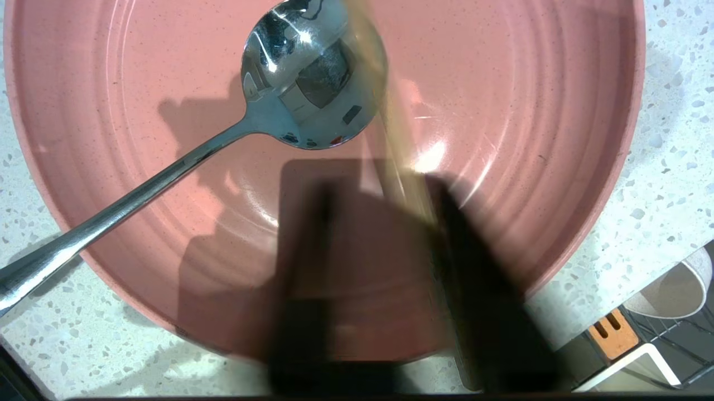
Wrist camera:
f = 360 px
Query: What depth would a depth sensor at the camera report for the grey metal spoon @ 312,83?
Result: roughly 11.3 cm
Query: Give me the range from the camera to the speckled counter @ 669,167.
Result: roughly 13.5 cm
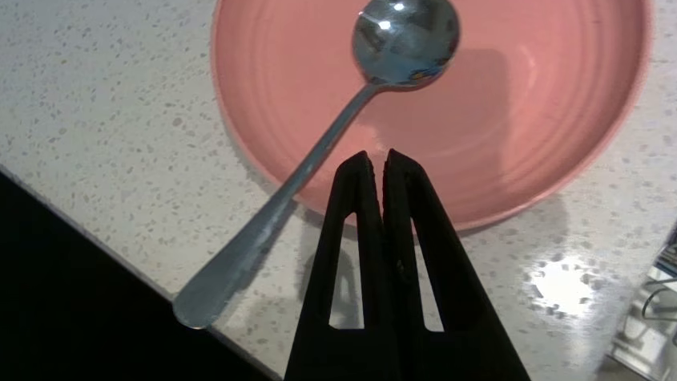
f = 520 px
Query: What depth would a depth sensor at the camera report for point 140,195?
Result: roughly 27.2 cm
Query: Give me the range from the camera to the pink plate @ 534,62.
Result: roughly 24.3 cm
